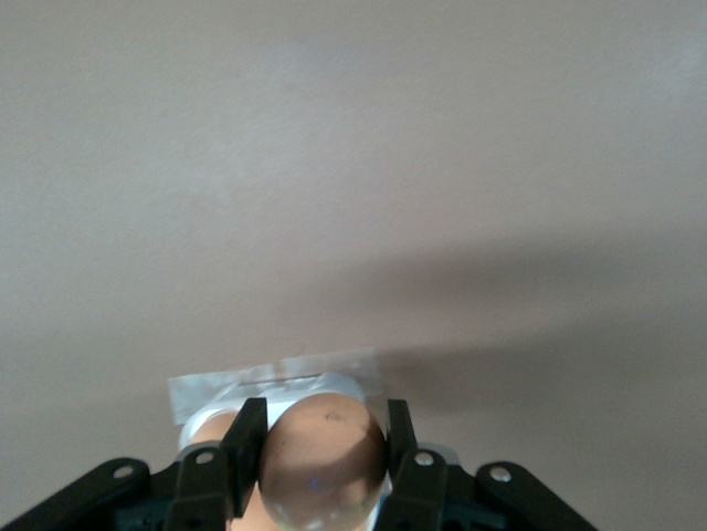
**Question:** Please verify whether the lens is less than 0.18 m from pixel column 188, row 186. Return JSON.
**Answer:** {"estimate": false}

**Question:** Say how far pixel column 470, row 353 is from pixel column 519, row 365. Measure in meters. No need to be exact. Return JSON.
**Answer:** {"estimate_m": 0.03}

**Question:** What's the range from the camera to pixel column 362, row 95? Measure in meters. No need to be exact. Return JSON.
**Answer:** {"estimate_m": 0.24}

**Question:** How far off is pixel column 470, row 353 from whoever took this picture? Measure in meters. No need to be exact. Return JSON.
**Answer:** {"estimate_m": 0.25}

